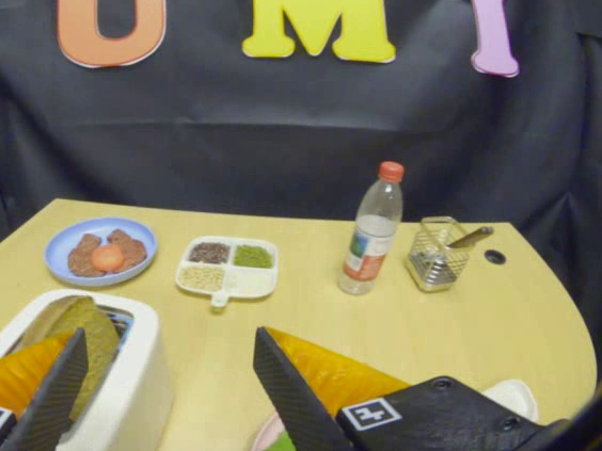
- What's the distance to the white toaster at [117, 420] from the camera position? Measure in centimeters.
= 15.3
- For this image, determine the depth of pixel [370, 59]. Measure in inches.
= 28.6
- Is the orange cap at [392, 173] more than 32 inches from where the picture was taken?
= No.
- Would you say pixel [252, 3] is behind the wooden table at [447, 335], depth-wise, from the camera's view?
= Yes.
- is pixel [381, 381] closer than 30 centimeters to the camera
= Yes.
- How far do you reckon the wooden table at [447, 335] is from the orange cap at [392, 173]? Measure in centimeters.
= 29.8
